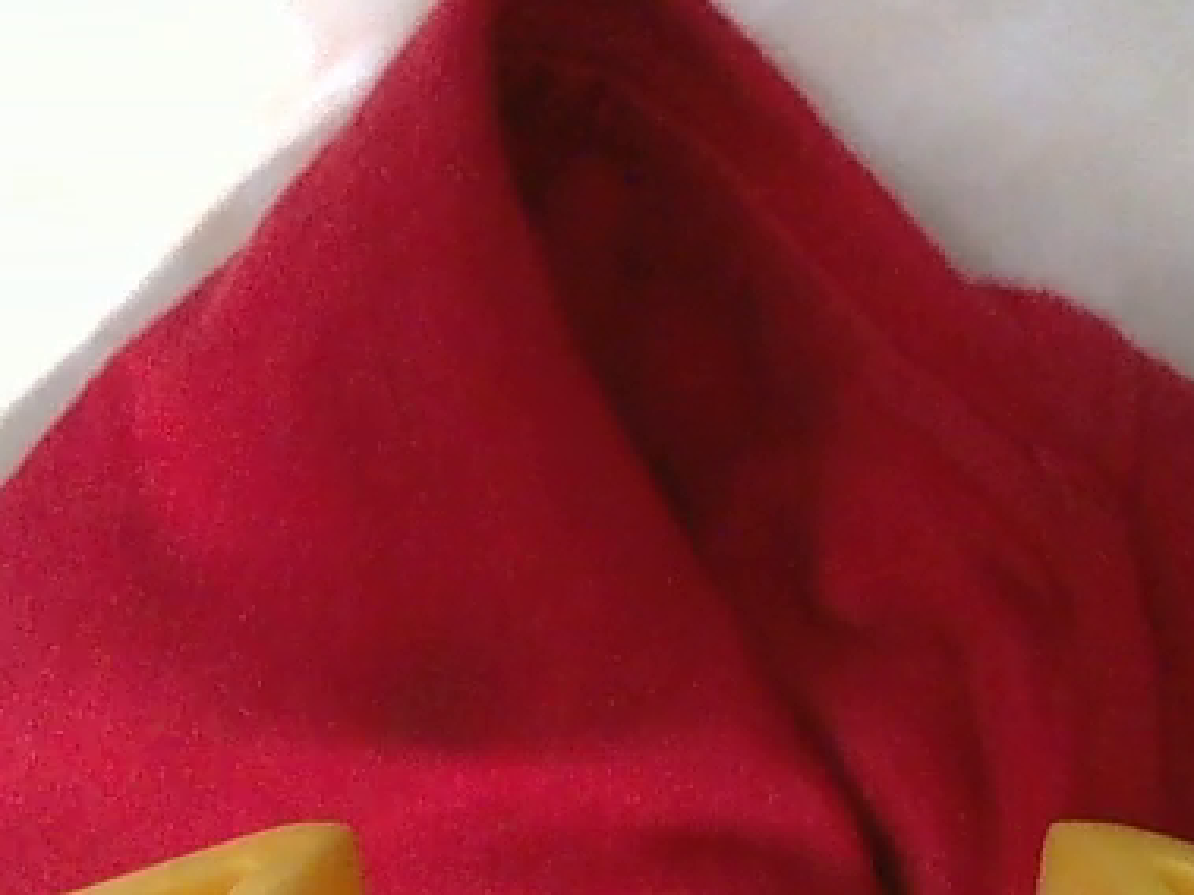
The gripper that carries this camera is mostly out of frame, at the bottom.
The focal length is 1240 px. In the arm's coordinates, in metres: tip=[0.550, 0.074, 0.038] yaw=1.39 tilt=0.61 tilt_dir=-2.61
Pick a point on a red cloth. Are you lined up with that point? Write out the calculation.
Red cloth: pixel (590, 521)
Spot straight below the gripper: (777, 821)
Offset right in the picture ≈ -0.017 m
Offset up in the picture ≈ 0.025 m
Picture right, in the arm's axes = (cos(yaw), sin(yaw)) = (cos(1.39), sin(1.39)) = (0.180, 0.984)
Picture up, in the arm's axes = (-sin(yaw), cos(yaw)) = (-0.984, 0.180)
Move = offset right × picture right + offset up × picture up = -0.017 × (0.180, 0.984) + 0.025 × (-0.984, 0.180) = (-0.028, -0.012) m
New position = tip + move = (0.550, 0.074) + (-0.028, -0.012) = (0.522, 0.062) m
Distance to move = √((-0.028)² + (-0.012)²) = 0.030 m
Lined up (within 0.02 m)? 0.030 ≥ 0.02, so no
